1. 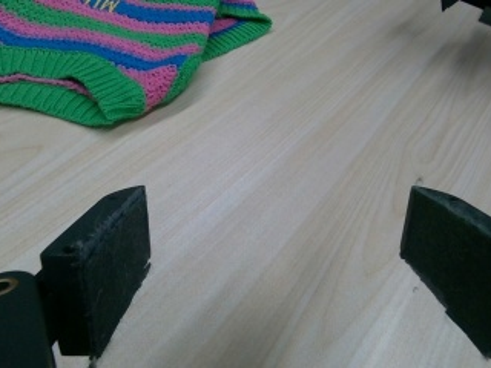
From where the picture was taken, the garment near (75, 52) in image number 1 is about 20.4 cm away.
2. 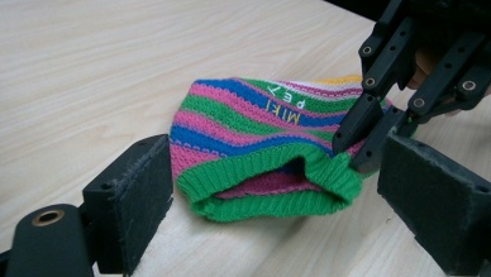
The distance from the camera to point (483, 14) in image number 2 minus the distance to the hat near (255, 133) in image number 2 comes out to -7.6 cm.
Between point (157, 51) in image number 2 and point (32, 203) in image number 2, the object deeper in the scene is point (157, 51) in image number 2.
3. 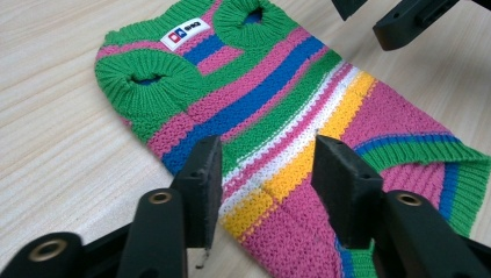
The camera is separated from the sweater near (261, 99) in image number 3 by 17.6 cm.
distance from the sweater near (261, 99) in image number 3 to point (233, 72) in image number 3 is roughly 3.0 cm
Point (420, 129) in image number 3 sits 18.2 cm from the camera.
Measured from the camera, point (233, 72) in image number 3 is 18.4 cm away.
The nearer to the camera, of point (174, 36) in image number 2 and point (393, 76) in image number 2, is point (393, 76) in image number 2.
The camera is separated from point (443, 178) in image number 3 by 17.3 cm.
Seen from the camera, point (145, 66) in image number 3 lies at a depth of 17.3 cm.
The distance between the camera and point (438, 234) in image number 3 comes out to 5.6 cm.
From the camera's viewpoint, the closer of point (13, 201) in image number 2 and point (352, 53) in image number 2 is point (13, 201) in image number 2.
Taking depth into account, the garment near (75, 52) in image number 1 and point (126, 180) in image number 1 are 9.6 cm apart.
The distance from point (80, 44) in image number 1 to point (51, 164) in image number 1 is 8.6 cm.
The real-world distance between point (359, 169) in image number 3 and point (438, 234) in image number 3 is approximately 2.4 cm.
